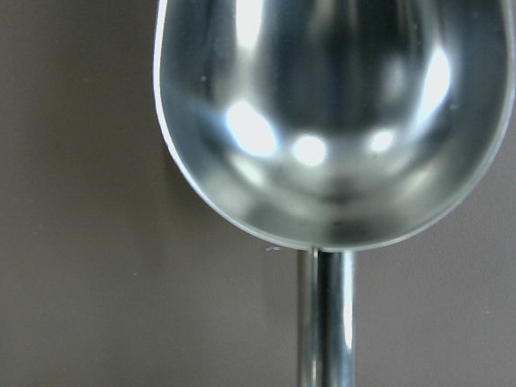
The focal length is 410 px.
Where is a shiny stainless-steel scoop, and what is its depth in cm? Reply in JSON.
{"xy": [334, 93], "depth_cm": 13.9}
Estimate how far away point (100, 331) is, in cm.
18.2
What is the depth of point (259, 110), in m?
0.141
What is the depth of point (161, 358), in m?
0.185
